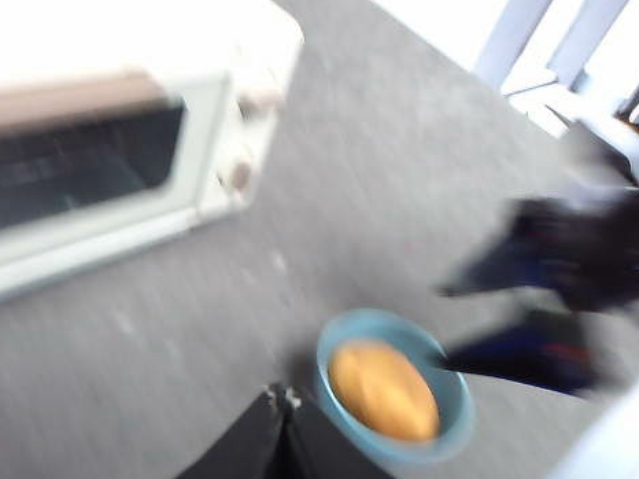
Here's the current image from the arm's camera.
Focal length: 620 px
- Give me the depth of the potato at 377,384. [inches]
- 18.3 in.
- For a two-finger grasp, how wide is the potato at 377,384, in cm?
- 6.1 cm.
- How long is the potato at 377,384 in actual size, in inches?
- 3.7 in.
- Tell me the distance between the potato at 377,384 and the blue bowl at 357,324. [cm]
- 6.0 cm.
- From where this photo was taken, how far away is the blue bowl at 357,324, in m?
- 0.508 m.
